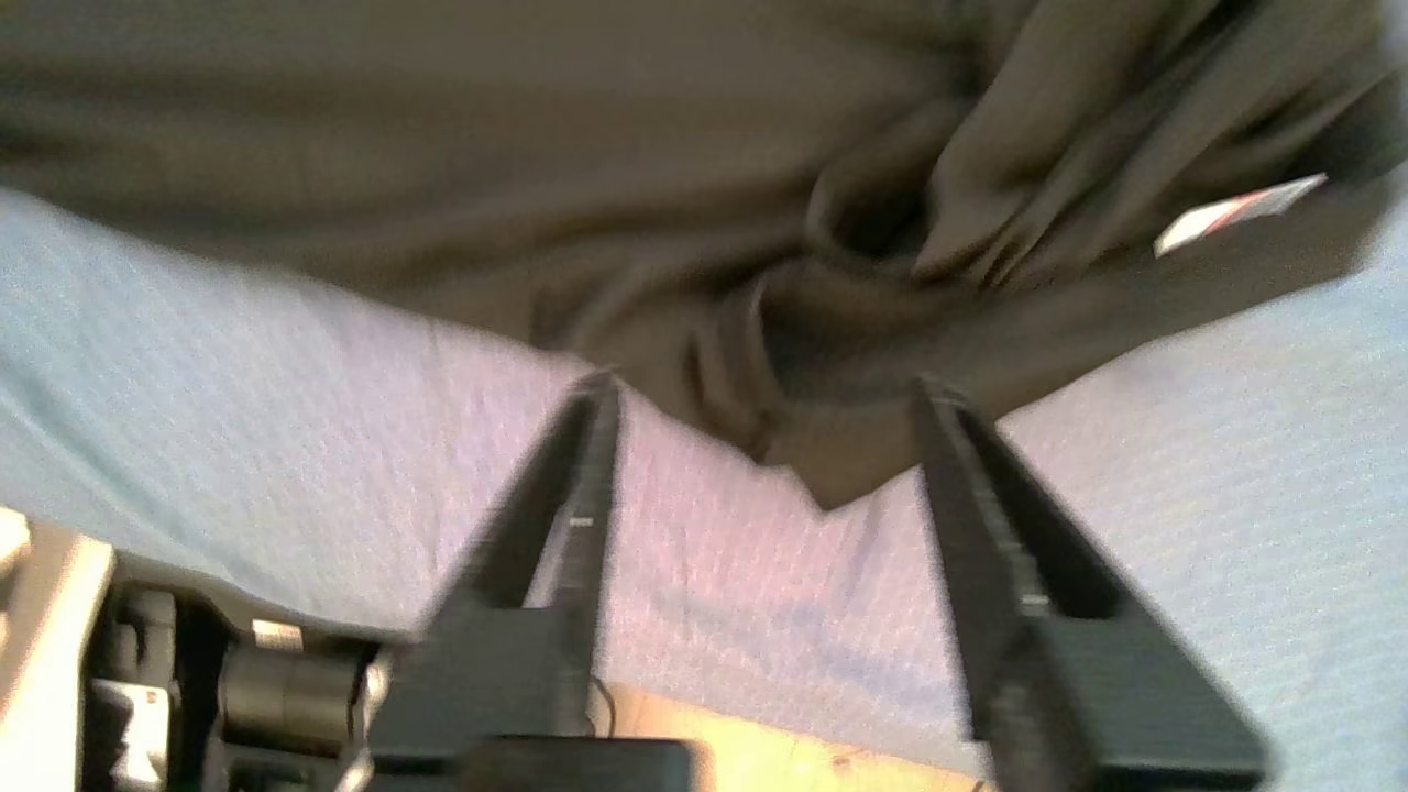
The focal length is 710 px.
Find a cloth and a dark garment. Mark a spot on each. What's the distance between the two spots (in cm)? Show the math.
Cloth: at (271, 430), depth ≈ 24.5 cm
Dark garment: at (794, 201), depth ≈ 20.8 cm
Offset across the image ≈ 19.2 cm
Depth offset = 24.5 - 20.8 = 3.7 cm
Distance = √(offset across the image² + depth offset²) = √(19.2² + 3.7²) = 19.6 cm
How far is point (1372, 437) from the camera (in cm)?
22.3
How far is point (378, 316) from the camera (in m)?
0.24
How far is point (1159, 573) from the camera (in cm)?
23.4
